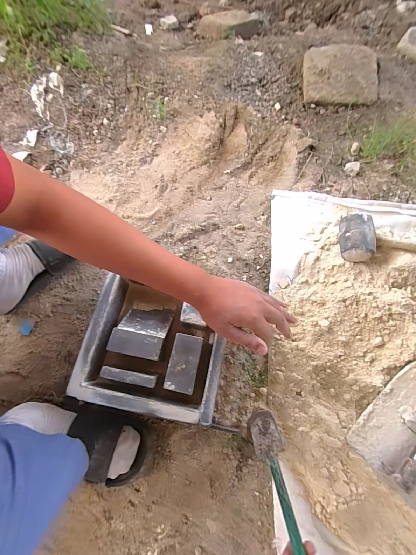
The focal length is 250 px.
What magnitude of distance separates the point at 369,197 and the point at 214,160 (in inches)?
16.56

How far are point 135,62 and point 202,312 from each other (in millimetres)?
852

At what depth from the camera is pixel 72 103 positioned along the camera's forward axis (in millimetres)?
737

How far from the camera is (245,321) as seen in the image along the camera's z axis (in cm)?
35.7

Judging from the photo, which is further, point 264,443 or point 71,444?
point 264,443

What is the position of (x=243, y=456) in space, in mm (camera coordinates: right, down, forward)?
(69, 347, 479)

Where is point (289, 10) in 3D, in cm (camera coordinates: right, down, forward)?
(42.9, -140.7, 129.7)

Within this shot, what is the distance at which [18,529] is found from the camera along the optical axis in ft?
0.77

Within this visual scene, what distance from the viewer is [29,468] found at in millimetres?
307

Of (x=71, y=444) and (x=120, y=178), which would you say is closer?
(x=71, y=444)

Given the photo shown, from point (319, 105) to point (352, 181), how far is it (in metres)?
0.25

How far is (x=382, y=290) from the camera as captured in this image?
536 millimetres

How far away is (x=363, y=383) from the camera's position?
0.48 metres

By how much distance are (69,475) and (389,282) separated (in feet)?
2.18

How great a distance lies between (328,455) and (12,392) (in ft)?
2.10

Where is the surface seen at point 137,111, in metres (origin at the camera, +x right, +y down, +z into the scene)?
(-0.215, -0.505, 0.752)

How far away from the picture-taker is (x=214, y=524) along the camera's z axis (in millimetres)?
454

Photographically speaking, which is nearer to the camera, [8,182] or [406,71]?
[8,182]

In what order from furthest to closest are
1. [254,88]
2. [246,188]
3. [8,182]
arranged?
[254,88], [246,188], [8,182]

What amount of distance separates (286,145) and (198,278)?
54.9 cm

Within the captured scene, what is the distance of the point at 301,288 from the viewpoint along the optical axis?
56.4 cm

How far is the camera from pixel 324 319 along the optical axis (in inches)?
20.67

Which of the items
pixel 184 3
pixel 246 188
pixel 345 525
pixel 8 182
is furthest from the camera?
pixel 184 3
